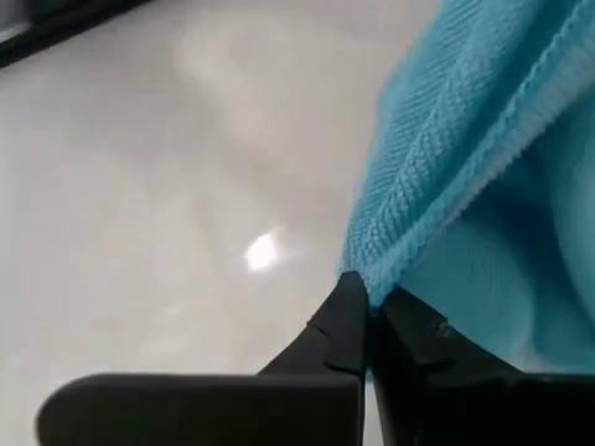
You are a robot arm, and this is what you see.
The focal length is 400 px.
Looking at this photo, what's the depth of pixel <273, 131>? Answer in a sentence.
Pixel <273, 131> lies at roughly 245 millimeters from the camera.
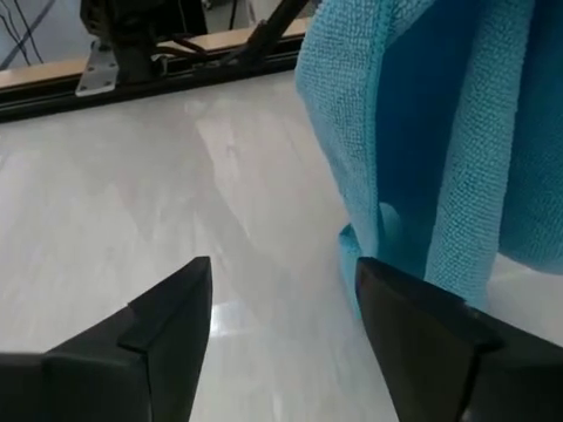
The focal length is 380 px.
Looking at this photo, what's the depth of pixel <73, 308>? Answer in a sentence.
Pixel <73, 308> lies at roughly 266 millimeters from the camera.
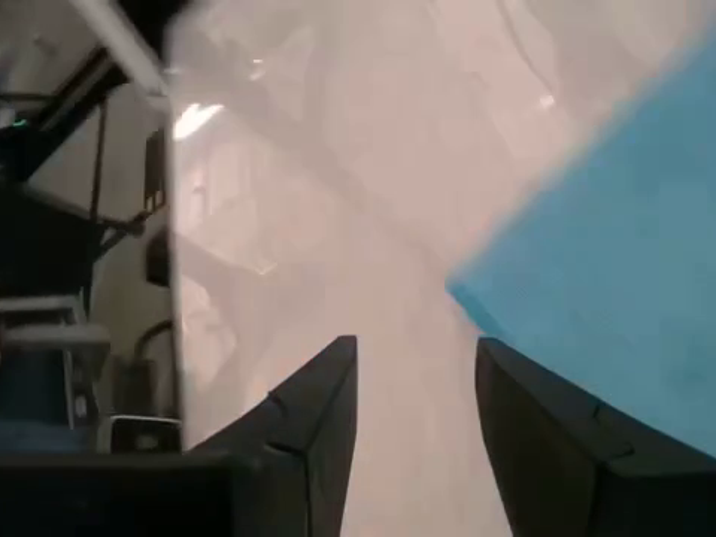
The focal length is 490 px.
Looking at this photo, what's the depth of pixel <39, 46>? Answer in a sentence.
Pixel <39, 46> lies at roughly 3763 millimeters from the camera.
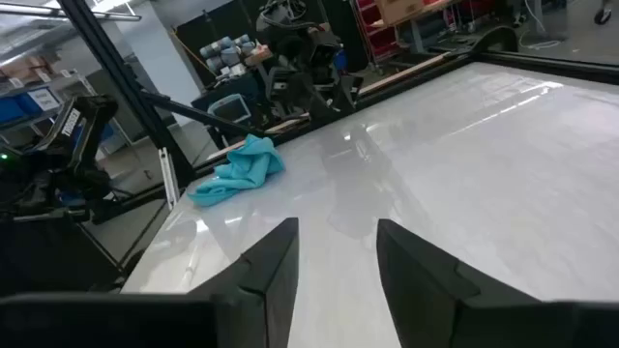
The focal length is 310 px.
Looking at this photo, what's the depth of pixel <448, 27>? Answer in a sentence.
Pixel <448, 27> lies at roughly 3780 millimeters from the camera.
